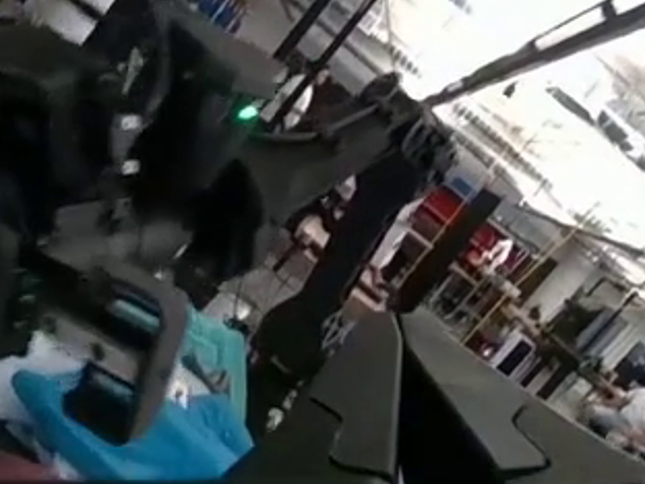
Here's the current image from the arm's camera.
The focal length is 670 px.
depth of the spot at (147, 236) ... 283mm
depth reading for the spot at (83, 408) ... 226mm
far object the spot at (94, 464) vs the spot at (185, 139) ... the spot at (94, 464)
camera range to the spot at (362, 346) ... 90mm
